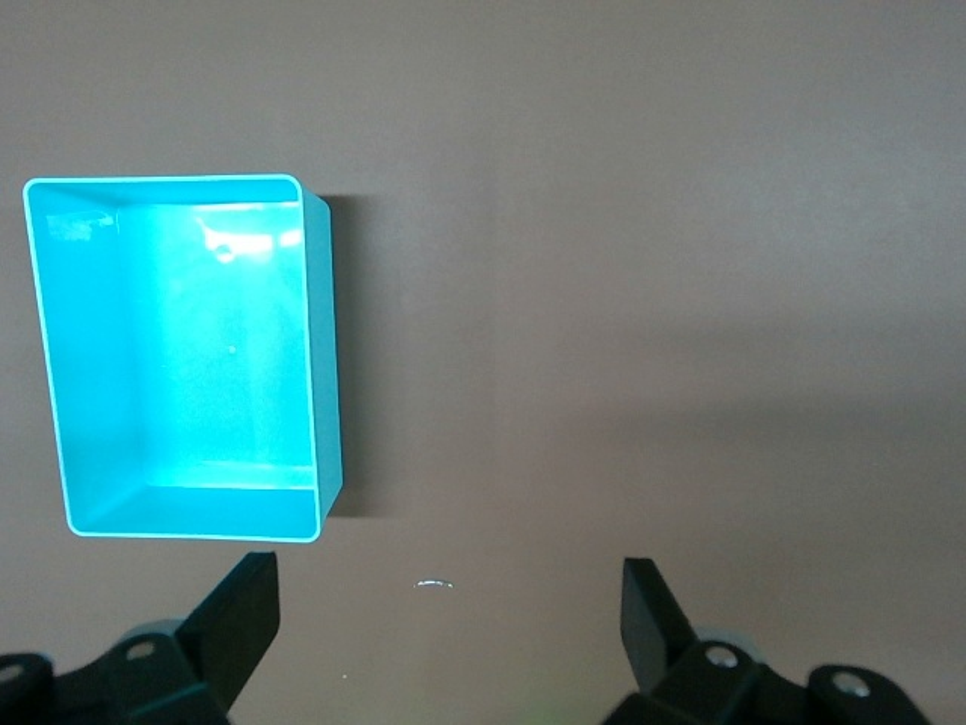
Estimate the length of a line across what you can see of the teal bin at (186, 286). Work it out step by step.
Actual span ~ 25.3 cm
Edges: (47, 365), (335, 353)
Span in pixels = sqrt((335 - 47)**2 + (365 - 353)**2) = 288 px
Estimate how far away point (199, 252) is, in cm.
59.2
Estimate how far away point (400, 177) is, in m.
0.57
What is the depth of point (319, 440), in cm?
53.3
